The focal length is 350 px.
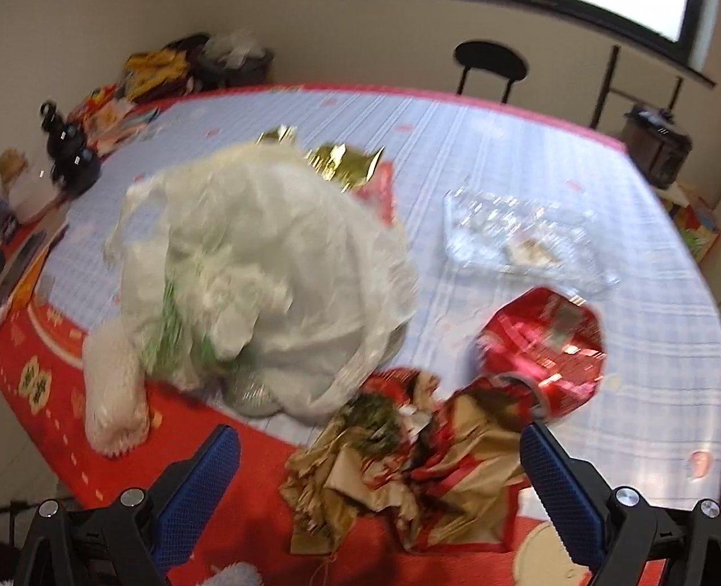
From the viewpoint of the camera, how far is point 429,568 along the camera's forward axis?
169 mm

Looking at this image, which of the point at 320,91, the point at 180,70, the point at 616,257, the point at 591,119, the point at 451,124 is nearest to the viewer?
the point at 616,257

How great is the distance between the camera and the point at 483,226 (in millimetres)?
341

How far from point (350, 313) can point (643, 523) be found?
0.19m

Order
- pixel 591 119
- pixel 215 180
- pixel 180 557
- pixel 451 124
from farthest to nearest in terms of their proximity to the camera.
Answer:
pixel 591 119 → pixel 451 124 → pixel 215 180 → pixel 180 557

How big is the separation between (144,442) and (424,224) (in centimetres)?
34.3

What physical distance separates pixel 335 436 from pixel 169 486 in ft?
0.44

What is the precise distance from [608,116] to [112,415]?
1709 millimetres

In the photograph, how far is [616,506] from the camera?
5.3cm

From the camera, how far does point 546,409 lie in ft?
0.61

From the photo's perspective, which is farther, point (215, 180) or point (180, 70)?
point (180, 70)

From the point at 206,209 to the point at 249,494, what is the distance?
0.643 feet

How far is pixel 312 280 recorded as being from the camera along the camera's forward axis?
0.20 metres

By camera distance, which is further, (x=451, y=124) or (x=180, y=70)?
(x=180, y=70)

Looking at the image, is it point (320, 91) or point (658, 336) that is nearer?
point (658, 336)

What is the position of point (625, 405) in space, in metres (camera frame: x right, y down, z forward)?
(0.221, 0.088, 0.215)

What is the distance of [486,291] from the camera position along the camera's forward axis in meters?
0.30

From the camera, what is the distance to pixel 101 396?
0.22 m

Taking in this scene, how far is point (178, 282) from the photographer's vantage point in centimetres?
19.5

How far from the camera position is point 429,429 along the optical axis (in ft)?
0.61

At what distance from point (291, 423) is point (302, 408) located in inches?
0.82

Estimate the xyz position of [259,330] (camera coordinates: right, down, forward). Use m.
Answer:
(-0.064, 0.023, 0.213)

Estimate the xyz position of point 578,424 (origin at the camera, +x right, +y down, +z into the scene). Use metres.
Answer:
(0.169, 0.098, 0.215)
